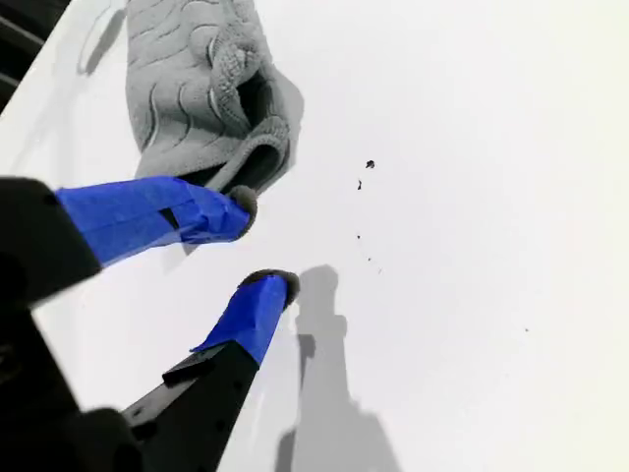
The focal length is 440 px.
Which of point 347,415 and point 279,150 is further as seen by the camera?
point 279,150

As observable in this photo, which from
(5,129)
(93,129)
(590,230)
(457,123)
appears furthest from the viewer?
(5,129)

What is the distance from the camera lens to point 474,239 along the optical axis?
0.132 metres

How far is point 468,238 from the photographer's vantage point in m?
0.133

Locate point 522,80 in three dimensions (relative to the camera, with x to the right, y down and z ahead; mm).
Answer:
(64, -49, 140)

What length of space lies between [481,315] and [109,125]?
0.327 meters

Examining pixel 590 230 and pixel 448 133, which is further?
pixel 448 133

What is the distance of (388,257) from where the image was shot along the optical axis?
14.8cm

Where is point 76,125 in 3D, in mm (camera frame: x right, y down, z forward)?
(-215, -98, 397)

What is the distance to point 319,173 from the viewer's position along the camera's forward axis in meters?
0.182

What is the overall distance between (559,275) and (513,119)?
0.051 metres

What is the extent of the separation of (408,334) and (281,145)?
97 millimetres

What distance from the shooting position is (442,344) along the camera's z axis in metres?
0.127

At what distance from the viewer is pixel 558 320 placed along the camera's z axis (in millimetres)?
112

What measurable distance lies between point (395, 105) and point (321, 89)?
0.042 metres

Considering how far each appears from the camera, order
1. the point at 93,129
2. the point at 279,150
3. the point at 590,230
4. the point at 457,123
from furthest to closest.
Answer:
the point at 93,129 > the point at 279,150 > the point at 457,123 > the point at 590,230

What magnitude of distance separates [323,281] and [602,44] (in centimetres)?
11.3

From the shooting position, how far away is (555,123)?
0.129m

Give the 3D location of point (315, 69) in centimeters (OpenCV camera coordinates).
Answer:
(-0.1, -7.6, 20.3)

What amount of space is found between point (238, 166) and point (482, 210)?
0.101m

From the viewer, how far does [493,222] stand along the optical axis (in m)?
0.130

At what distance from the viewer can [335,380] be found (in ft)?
0.475

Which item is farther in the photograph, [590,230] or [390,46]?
[390,46]
